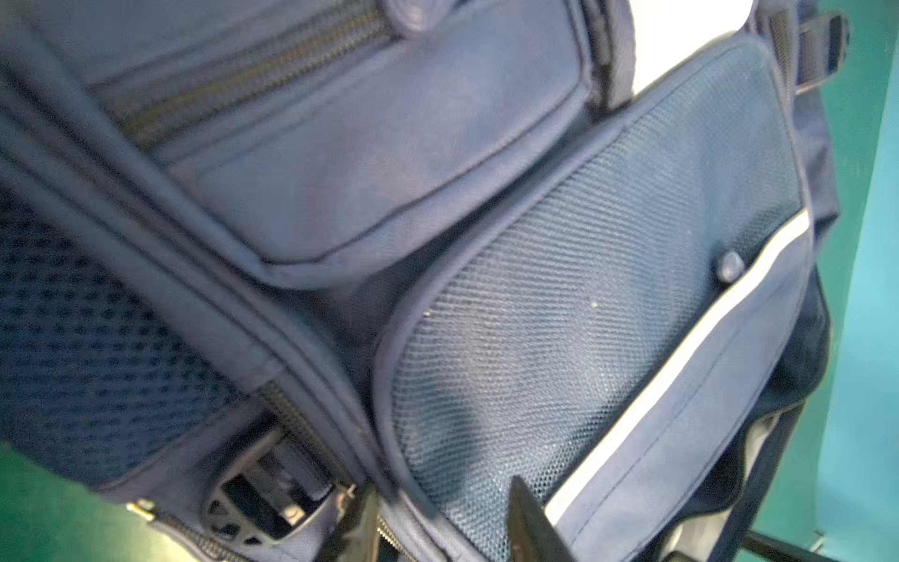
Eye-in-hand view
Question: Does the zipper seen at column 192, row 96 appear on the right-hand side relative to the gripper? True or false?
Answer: false

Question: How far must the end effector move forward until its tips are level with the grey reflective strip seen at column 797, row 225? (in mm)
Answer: Estimated 88 mm.

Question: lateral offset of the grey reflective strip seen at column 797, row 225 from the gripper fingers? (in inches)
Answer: 6.8 in to the right to line up with the grey reflective strip seen at column 797, row 225.

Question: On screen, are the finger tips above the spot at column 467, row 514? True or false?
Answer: True.

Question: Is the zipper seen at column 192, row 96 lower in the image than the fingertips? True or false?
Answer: False.

